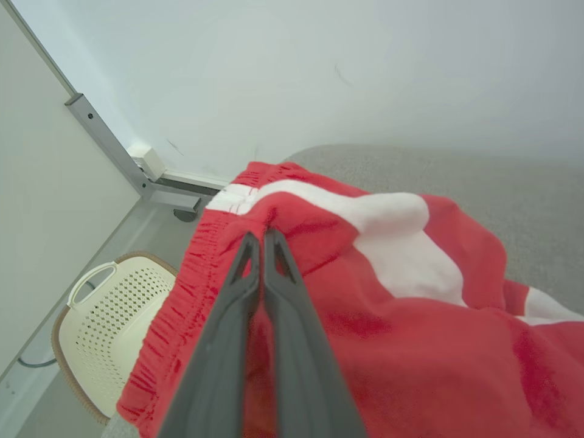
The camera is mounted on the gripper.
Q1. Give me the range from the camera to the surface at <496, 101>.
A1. 0.404 metres, roughly.

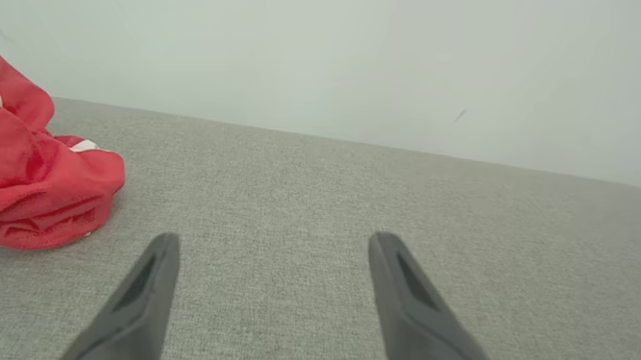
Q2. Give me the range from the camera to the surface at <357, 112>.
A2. 0.638 metres, roughly.

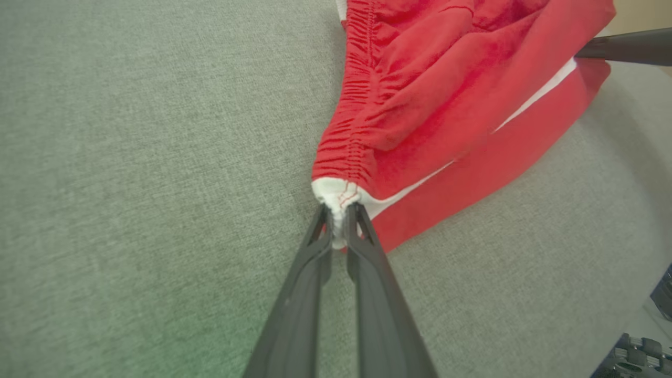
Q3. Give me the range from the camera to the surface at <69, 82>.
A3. 0.130 metres, roughly.

